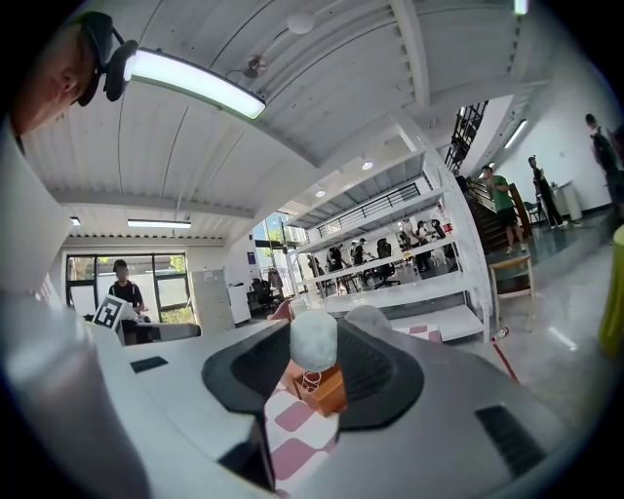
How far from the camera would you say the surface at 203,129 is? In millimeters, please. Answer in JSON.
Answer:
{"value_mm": 1199}
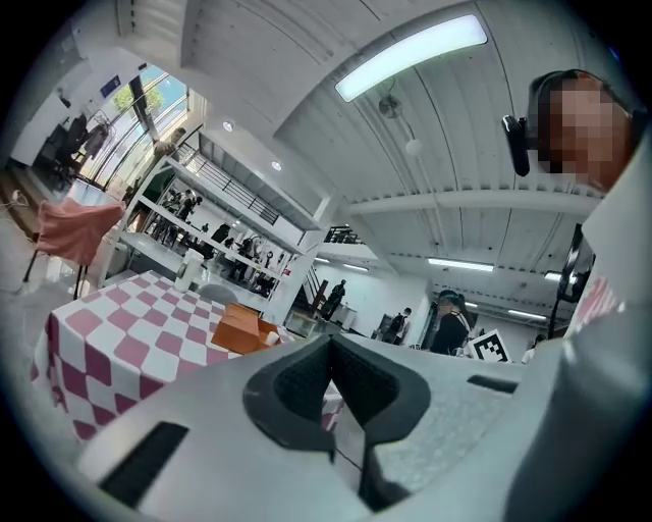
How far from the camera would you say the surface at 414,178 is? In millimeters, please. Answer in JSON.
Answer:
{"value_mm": 1848}
